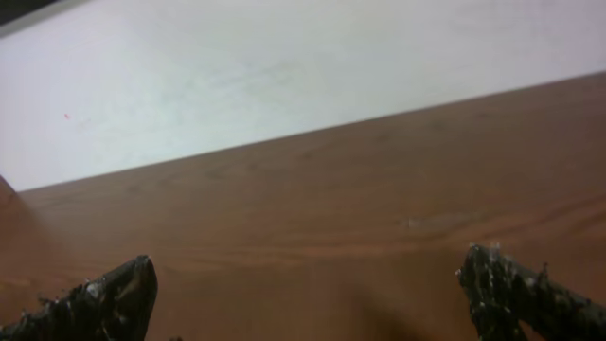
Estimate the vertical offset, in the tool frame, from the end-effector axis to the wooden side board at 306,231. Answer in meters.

down: 0.154m

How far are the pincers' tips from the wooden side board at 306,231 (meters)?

0.284m

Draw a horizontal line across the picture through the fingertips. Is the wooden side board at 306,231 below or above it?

above

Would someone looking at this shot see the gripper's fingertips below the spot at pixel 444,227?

yes

